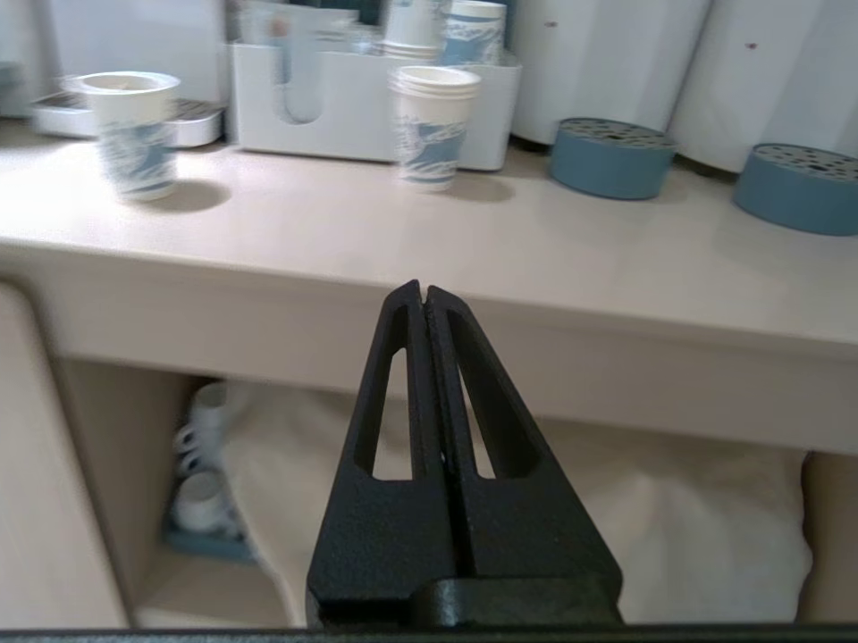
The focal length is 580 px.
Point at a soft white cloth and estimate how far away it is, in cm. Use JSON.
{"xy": [692, 501], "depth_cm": 63.6}
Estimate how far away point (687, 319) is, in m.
0.387
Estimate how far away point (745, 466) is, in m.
0.673
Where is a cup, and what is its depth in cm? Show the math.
Position in the image: (433, 90)
Opposite edges: (409, 185), (438, 67)
Size in pixels = sqrt((438 - 409)^2 + (185 - 67)^2) = 122 px
Real size ≈ 10.8 cm
Distance = focal length * real size / size in pixels = 580 * 10.8 / 122 = 51.3 cm
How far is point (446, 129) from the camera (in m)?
0.510
